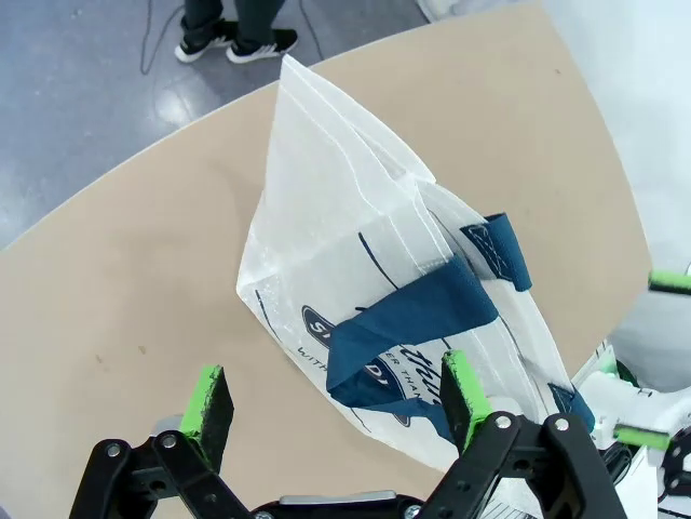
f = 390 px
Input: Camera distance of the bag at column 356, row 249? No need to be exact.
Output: 23 centimeters
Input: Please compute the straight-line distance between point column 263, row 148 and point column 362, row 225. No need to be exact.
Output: 26 centimeters
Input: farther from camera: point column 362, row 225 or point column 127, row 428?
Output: point column 127, row 428
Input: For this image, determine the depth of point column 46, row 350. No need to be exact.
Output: 36 centimeters
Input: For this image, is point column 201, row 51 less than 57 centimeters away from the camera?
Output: no
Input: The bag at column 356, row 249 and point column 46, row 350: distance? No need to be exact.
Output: 39 centimeters
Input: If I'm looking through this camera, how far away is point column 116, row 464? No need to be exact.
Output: 8 centimeters
